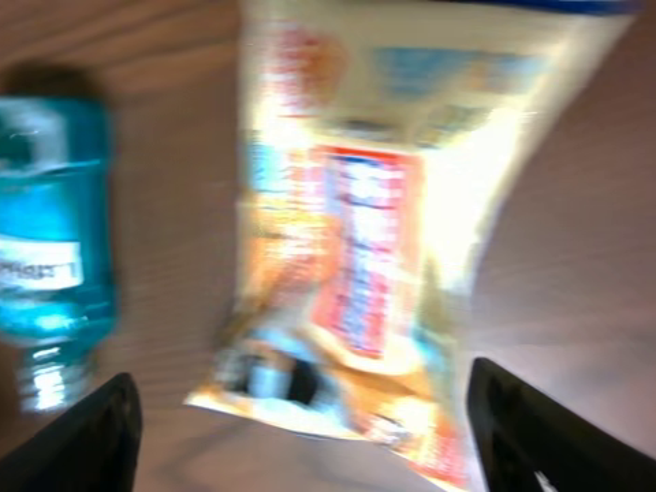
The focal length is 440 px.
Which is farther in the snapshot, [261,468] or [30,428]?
[30,428]

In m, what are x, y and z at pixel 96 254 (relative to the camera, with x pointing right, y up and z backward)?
(-0.125, -0.005, -0.230)

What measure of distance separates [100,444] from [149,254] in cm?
18.2

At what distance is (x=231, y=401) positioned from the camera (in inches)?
10.12

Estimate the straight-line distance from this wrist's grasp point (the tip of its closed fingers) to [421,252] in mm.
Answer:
129

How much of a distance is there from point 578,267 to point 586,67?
0.273 ft

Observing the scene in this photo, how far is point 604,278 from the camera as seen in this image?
202 mm

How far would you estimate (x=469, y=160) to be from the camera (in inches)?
7.87

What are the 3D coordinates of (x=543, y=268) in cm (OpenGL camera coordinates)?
(9.6, -1.0, -20.6)

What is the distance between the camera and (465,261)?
212 millimetres

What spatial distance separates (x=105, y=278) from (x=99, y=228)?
0.029 m

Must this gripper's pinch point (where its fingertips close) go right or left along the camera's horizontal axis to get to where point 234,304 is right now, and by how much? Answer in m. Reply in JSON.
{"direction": "left", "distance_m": 0.044}

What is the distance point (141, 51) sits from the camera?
216mm

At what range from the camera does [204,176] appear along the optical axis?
0.742 feet

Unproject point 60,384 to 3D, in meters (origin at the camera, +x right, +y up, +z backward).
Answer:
(-0.155, -0.080, -0.244)

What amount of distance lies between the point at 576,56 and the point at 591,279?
0.309 ft

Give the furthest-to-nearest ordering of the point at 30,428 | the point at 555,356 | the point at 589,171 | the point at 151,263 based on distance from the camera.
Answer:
the point at 30,428 → the point at 151,263 → the point at 555,356 → the point at 589,171

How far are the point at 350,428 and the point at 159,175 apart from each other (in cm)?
17.3

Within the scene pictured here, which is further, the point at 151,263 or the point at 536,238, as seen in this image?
the point at 151,263

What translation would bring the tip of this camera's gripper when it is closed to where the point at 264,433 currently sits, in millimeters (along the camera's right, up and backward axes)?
(-30, -76, -163)

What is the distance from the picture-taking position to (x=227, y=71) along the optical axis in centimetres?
21.1

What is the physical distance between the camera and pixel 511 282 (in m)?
0.210

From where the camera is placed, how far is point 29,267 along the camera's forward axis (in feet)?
0.714

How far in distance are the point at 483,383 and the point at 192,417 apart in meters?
0.223

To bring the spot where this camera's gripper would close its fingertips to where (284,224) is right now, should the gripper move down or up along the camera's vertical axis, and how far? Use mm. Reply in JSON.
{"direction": "up", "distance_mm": 45}

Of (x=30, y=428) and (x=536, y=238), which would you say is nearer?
(x=536, y=238)

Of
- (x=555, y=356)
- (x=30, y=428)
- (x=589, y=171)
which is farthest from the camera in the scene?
(x=30, y=428)
